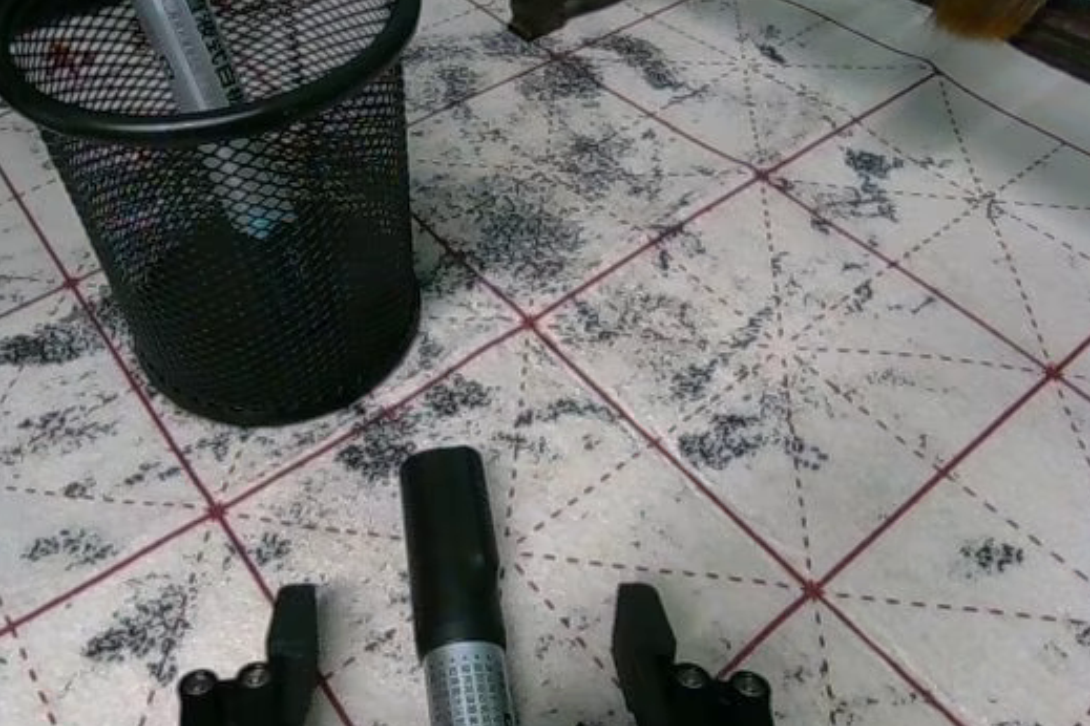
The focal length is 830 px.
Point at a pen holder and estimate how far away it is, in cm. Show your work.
Pixel: (248, 225)
Edges: (92, 241), (402, 77)
Apparent span = √((402 - 92)² + (241 - 77)²) = 351 px
Real span ≈ 7.6 cm
Depth = focal length × real span / apparent span = 830 × 7.6 / 351 = 18.0 cm
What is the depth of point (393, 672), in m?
0.179
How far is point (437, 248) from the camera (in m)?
0.259
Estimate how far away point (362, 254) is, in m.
0.195
